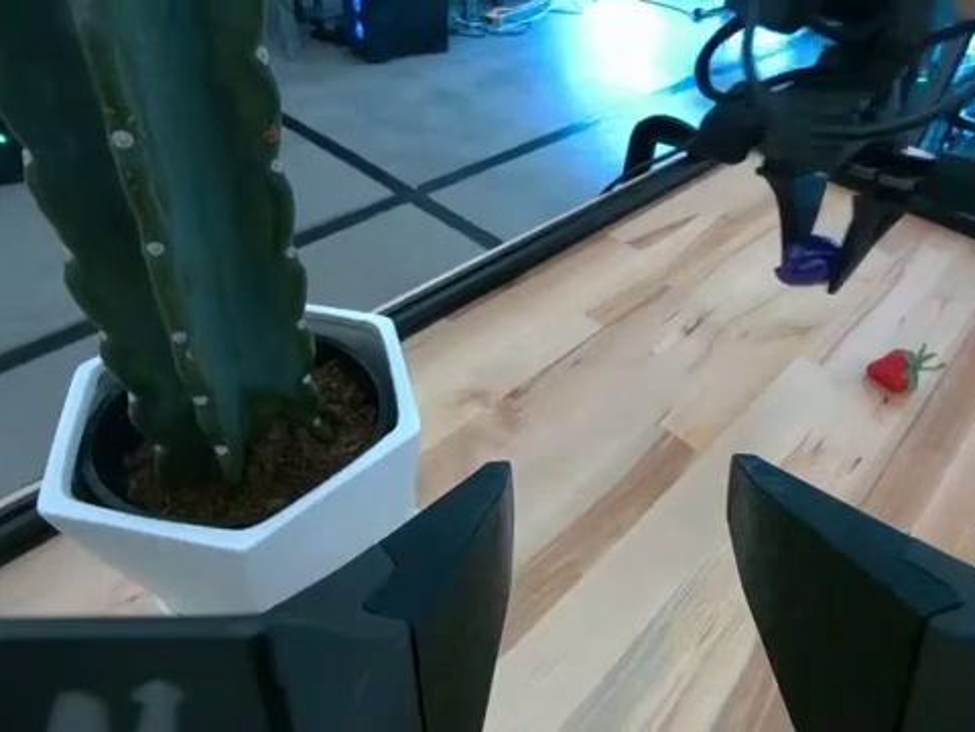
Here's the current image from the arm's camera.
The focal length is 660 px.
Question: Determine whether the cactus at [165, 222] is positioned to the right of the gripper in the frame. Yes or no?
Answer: No.

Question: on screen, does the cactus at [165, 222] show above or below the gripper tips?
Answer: Above.

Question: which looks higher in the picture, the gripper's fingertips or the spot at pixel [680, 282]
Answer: The spot at pixel [680, 282].

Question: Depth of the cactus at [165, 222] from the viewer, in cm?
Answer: 17.5 centimetres.

